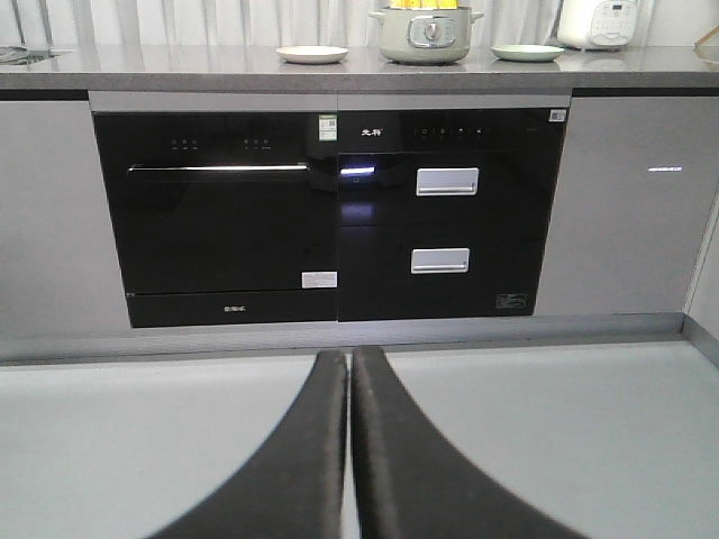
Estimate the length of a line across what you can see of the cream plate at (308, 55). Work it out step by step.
True size ≈ 17.3 cm
Opposite edges: (279, 55), (345, 55)
Apparent size = 345 − 279 = 66 px
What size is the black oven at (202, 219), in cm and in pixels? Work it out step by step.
True size ≈ 57.2 cm
Opposite edges: (112, 220), (334, 218)
Apparent size = √((334 − 112)² + (220 − 218)²) = 222 px
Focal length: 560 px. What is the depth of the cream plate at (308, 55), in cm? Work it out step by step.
Depth = focal length × true size / apparent size = 560 × 17.3 / 66 = 146.8 cm
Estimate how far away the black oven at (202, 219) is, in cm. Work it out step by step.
Depth = focal length × true size / apparent size = 560 × 57.2 / 222 = 144.3 cm
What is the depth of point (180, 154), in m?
1.380
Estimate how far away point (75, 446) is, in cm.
132.4
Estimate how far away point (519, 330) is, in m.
1.704
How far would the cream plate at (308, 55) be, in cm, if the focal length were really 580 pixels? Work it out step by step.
Depth = focal length × true size / apparent size = 580 × 17.3 / 66 = 152.0 cm
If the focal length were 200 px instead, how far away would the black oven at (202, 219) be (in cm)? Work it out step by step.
Depth = focal length × true size / apparent size = 200 × 57.2 / 222 = 51.5 cm
